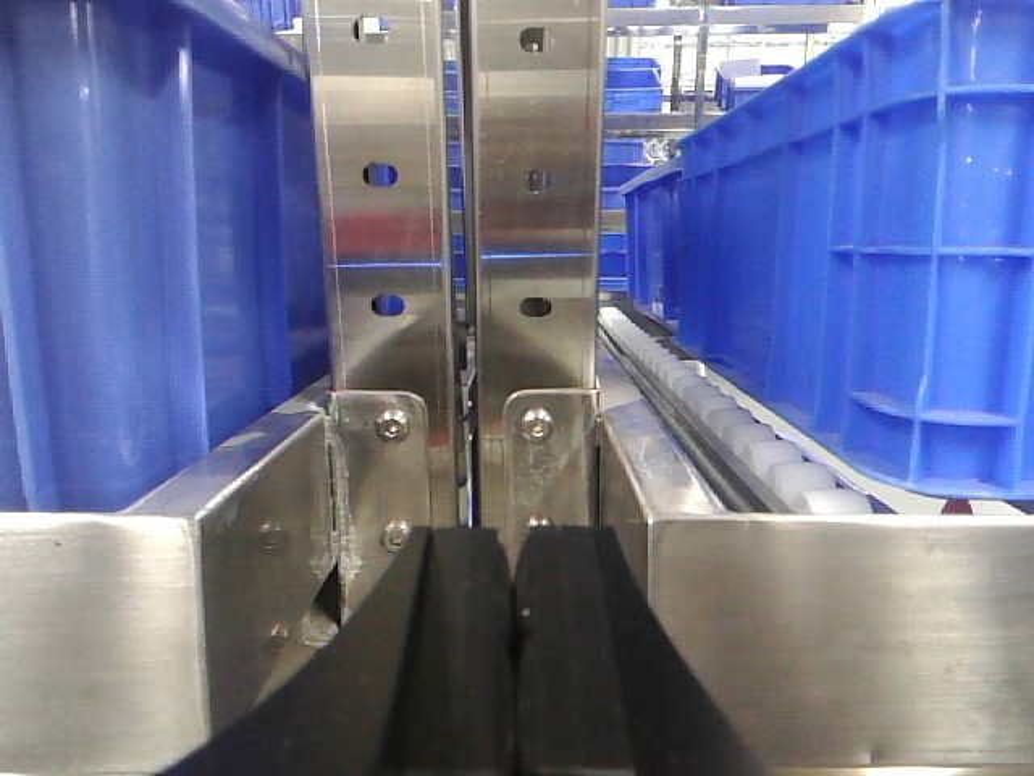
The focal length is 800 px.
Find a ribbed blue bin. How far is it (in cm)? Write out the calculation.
Location: (873, 243)
Edges: (856, 33), (856, 466)
Apparent span = 466 − 33 = 433 px
True span ≈ 15.0 cm
Distance from the camera = focal length × true span ÷ apparent span = 800 × 15.0 ÷ 433 = 27.7 cm
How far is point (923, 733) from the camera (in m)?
0.204
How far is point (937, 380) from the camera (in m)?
0.248
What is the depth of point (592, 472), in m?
0.321
